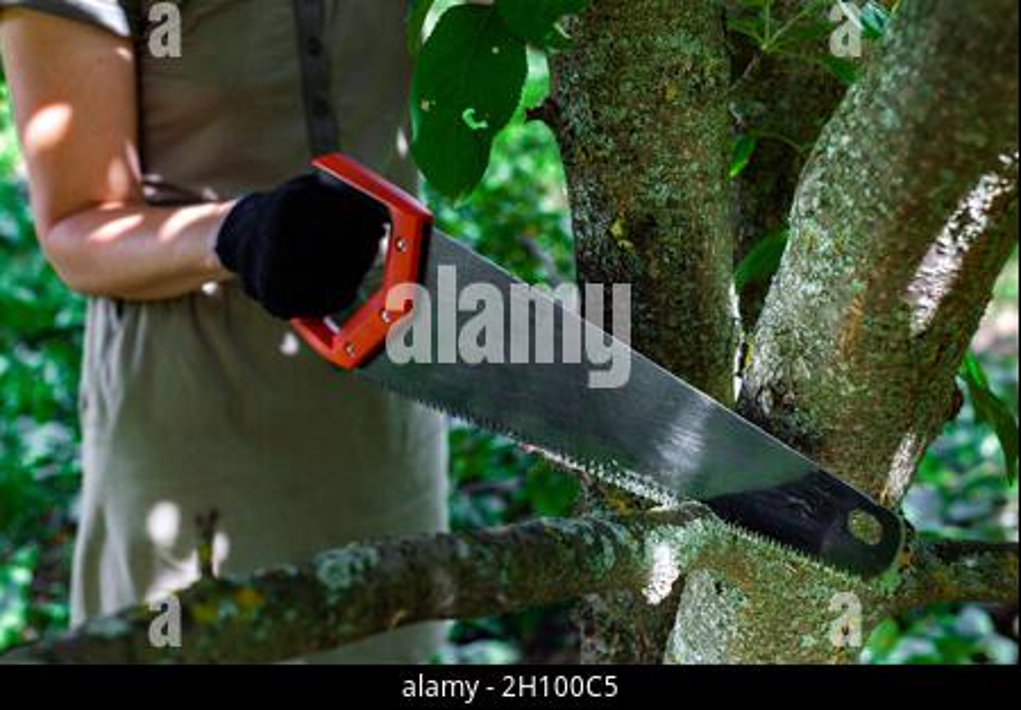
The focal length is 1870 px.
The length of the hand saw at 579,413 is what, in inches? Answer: Roughly 17.8 in
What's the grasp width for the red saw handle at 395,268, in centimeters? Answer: Roughly 8.8 cm
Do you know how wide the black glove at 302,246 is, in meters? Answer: Roughly 0.112 m
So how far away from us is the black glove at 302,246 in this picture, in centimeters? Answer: Roughly 123.4 cm
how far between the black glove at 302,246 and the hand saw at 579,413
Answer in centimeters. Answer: Roughly 21.3 cm
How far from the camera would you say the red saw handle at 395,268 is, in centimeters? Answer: Roughly 122.2 cm
